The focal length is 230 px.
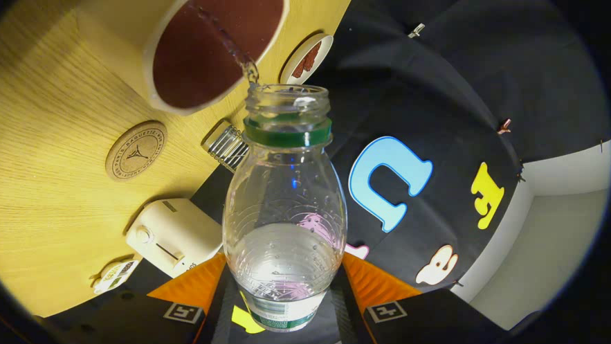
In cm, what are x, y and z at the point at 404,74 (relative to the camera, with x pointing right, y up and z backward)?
(42.4, 45.6, -80.3)

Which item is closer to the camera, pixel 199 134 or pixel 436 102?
pixel 199 134

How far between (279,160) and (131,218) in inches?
13.49

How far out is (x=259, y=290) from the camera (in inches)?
4.00

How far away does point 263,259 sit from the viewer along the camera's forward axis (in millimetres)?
95

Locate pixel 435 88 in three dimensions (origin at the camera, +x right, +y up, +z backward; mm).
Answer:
(589, 407, -825)

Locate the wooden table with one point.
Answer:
[30,129]

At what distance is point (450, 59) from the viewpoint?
0.73m

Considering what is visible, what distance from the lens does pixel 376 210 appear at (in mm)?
731

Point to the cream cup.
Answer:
(169, 32)

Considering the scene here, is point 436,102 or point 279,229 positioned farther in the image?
point 436,102

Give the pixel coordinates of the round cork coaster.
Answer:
[135,150]

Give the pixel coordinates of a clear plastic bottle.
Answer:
(283,205)

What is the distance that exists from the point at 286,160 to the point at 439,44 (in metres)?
1.04

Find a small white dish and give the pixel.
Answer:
(306, 58)

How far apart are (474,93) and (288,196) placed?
120.7cm

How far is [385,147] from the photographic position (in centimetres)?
75.4

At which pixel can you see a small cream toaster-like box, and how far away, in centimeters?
[174, 236], 30.9 centimeters

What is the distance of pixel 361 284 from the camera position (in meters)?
0.10

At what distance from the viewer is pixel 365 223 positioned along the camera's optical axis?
2.365 ft

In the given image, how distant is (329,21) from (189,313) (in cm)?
66.2

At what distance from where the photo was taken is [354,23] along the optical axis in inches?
28.69
